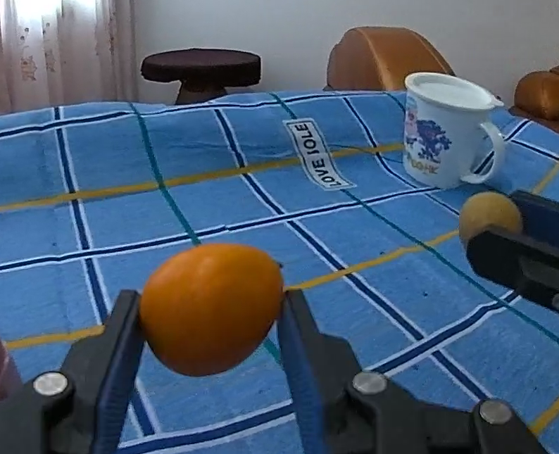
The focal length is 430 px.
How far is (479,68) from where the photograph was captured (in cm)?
231.2

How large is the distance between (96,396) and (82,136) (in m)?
0.330

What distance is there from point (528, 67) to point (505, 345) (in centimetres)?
273.9

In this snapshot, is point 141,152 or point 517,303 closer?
point 517,303

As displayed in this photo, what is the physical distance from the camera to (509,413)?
0.072 metres

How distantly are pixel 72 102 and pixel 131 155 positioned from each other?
69.94 inches

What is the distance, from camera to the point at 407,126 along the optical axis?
42.0cm

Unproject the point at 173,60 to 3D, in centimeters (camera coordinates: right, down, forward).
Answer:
(-51.0, -82.6, 197.0)

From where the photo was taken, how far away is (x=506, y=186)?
0.406 meters

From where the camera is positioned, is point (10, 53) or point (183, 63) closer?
point (10, 53)

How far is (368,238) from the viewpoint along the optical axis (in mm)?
322

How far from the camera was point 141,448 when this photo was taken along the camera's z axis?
0.160 metres

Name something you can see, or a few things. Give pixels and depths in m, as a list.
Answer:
- blue plaid tablecloth [54, 234]: 0.291 m
- smooth round orange fruit [212, 309]: 0.099 m
- dull yellow-brown round fruit [489, 214]: 0.141 m

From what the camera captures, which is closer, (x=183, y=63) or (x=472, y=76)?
(x=183, y=63)

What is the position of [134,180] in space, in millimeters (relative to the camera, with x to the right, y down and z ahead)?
(-125, -40, 354)

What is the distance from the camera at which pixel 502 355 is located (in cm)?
21.6

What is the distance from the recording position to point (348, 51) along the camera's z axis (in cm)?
162.0

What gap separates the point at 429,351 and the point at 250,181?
0.224 meters
